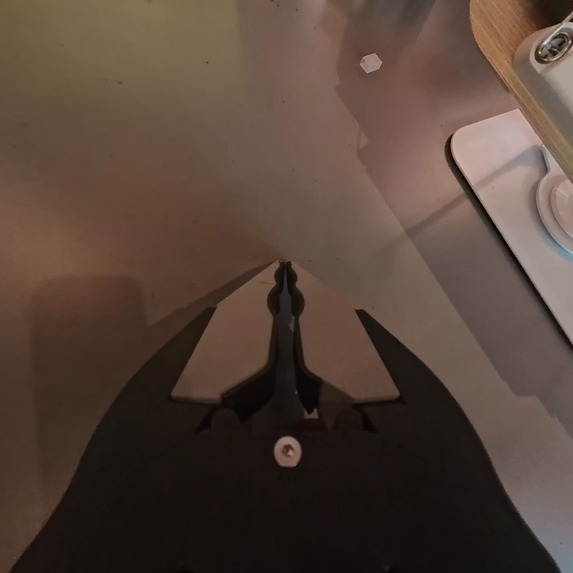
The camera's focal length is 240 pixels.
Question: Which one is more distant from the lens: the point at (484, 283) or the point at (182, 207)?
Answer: The point at (484, 283).

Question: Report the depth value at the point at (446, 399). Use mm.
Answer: 64 mm.

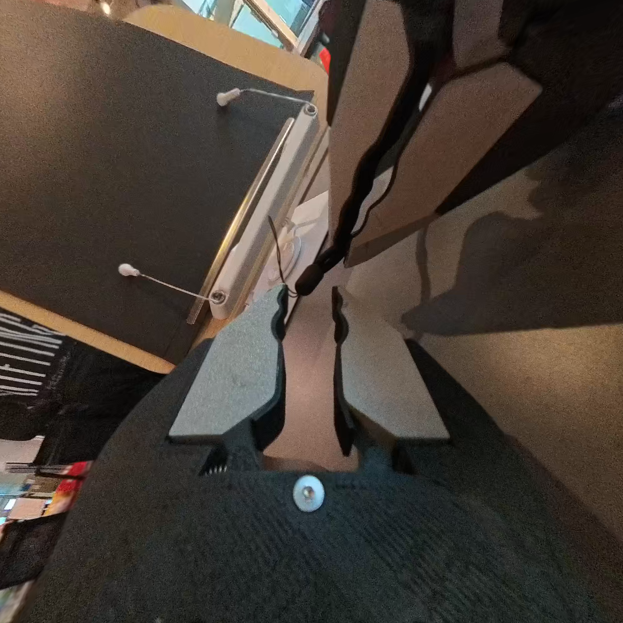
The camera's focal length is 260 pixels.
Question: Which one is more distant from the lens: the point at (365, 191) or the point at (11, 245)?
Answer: The point at (11, 245).

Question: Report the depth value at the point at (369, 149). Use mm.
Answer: 108 mm.

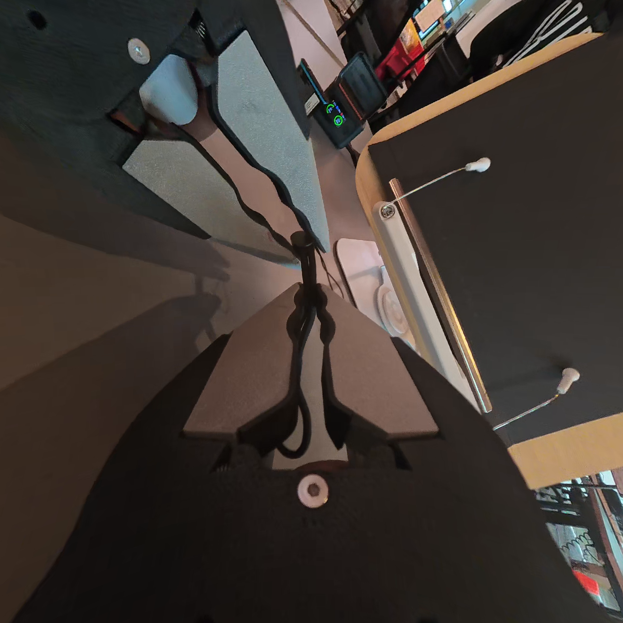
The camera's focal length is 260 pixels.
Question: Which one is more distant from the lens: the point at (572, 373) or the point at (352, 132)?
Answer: The point at (352, 132).

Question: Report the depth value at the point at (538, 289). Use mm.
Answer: 216 mm.

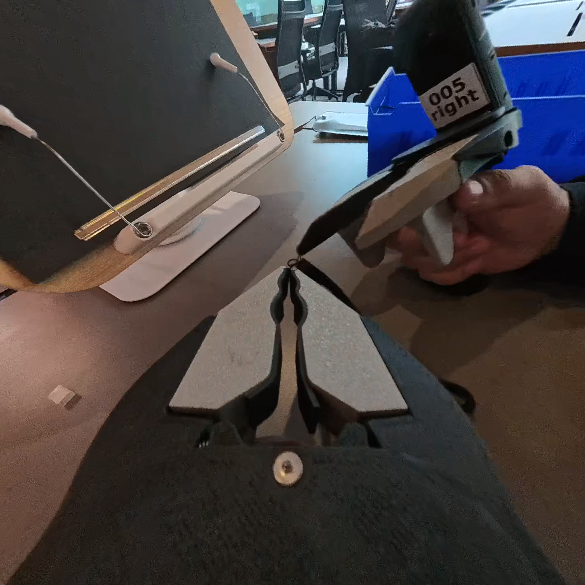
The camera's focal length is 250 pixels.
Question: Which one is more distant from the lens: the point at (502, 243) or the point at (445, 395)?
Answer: The point at (502, 243).

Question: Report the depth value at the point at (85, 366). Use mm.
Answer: 212 mm.

